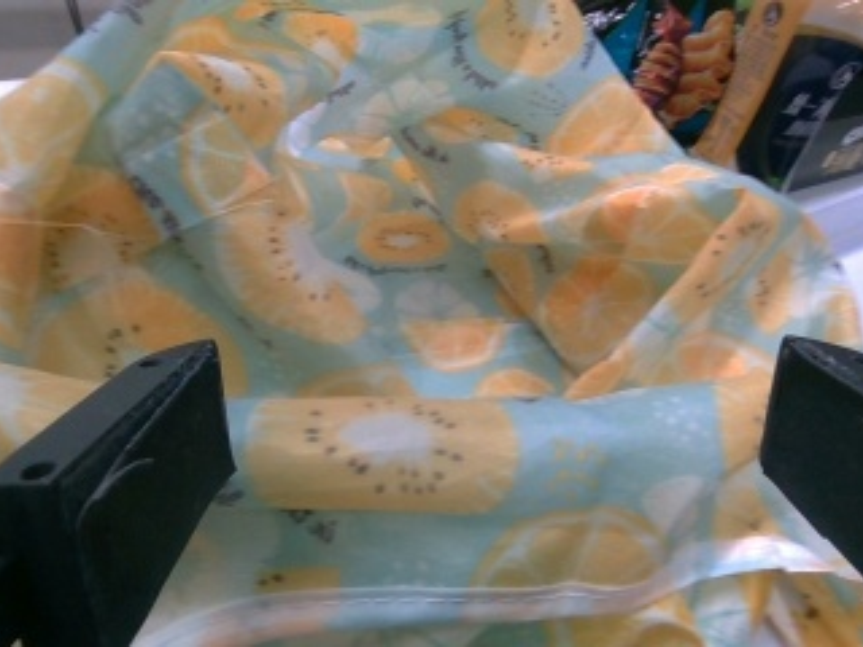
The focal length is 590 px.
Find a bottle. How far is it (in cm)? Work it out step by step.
Pixel: (813, 41)
Endpoints: (738, 55), (840, 96)
Apparent span = √((840 - 738)² + (96 - 55)²) = 110 px
True span ≈ 5.1 cm
Distance from the camera = focal length · true span / apparent span = 590 · 5.1 / 110 = 27.4 cm
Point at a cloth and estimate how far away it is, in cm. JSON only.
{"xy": [370, 190], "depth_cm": 25.8}
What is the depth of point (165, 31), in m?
0.120
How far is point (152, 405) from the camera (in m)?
0.070
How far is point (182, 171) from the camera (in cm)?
11.4
